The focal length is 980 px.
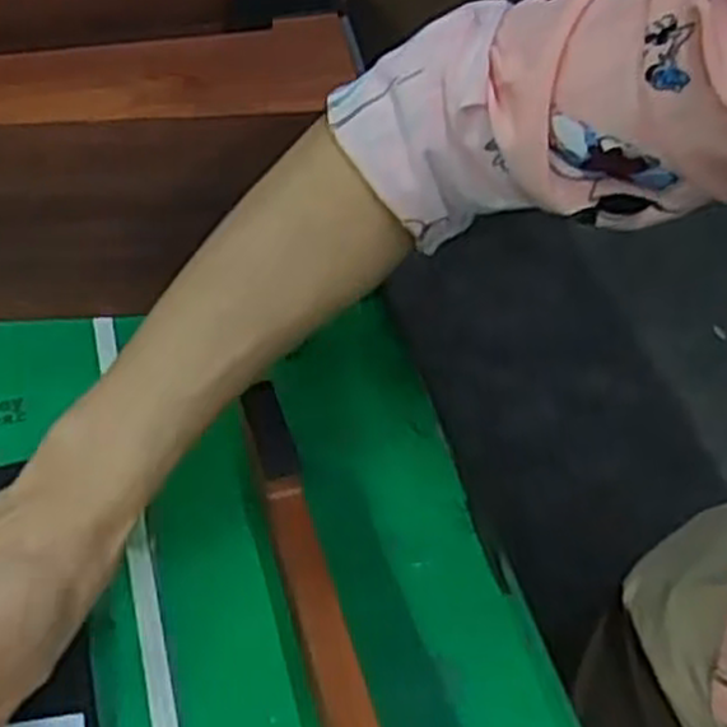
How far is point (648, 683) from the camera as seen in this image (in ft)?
1.823

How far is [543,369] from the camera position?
1.303m

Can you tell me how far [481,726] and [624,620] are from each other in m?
0.185

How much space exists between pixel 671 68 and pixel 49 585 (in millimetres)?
257

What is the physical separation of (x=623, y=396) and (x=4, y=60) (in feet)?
3.324

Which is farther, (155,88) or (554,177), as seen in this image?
(155,88)

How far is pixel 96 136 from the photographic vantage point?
16.55 inches

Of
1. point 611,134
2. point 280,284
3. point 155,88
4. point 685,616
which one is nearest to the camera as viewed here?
point 611,134

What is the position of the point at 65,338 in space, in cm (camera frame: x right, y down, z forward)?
(-16.0, -1.4, 51.6)

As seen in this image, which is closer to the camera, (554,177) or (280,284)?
(554,177)

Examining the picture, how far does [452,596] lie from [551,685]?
0.164 feet

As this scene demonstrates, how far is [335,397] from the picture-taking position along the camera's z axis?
478 millimetres

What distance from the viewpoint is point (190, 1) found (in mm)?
473

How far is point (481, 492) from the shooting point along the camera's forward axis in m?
1.298

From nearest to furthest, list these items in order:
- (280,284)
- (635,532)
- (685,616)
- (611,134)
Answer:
1. (611,134)
2. (280,284)
3. (685,616)
4. (635,532)

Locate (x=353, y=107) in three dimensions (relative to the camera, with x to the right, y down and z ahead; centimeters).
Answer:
(-0.4, -9.2, 34.7)

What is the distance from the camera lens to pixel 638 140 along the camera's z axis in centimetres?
29.2

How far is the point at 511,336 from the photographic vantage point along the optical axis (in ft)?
4.296

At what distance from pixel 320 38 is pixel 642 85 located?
0.218 m

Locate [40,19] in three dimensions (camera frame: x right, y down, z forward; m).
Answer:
(-0.163, -0.173, 0.465)

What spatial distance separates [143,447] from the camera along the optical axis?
35.1 centimetres

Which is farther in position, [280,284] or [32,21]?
[32,21]

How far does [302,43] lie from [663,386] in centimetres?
94.7
